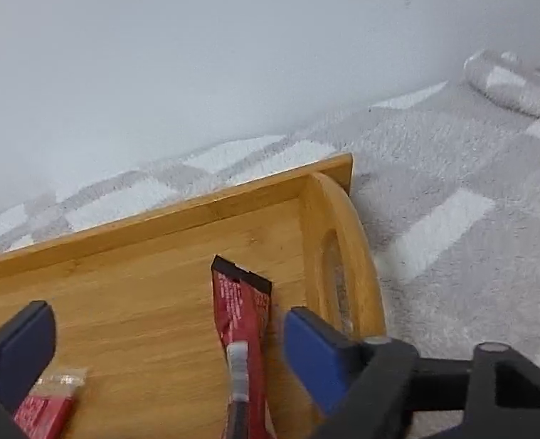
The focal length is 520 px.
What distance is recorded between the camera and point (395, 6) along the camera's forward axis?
47.8 centimetres

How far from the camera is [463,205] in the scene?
313mm

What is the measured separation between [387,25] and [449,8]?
6.8 cm

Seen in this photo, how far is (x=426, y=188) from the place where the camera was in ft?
1.125

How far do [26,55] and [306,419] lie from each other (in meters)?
0.477

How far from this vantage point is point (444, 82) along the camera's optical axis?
49.5 centimetres

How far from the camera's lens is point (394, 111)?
475 mm

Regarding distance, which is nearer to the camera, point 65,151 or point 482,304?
point 482,304

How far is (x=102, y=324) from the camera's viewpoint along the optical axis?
1.009 ft

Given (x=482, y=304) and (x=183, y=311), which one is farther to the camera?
(x=183, y=311)

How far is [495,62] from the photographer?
1.438ft

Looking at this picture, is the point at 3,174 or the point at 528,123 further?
the point at 3,174

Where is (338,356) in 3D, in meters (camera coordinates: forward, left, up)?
(0.108, -0.015, -0.028)

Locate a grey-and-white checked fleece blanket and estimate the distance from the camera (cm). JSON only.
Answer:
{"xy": [533, 243], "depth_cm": 26.6}

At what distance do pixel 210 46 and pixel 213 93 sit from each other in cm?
5.0

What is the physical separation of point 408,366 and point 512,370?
2.0 centimetres

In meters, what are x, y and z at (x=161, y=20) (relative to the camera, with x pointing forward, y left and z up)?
(0.488, 0.102, 0.196)

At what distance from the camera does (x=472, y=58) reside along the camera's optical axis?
0.458 meters
